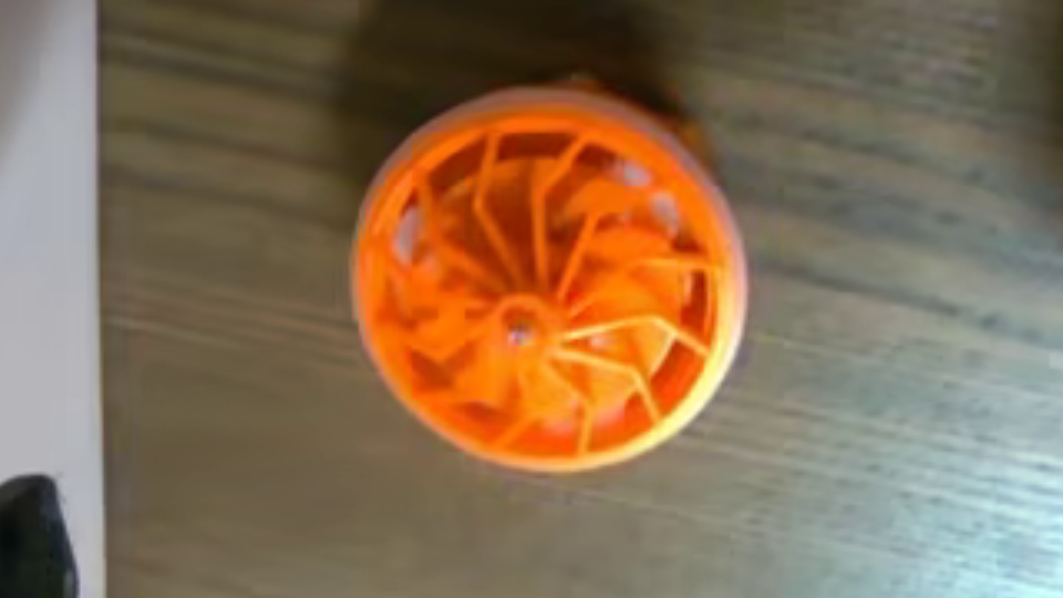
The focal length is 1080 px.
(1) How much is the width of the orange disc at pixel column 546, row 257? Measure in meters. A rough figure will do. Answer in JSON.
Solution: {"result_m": 0.05}
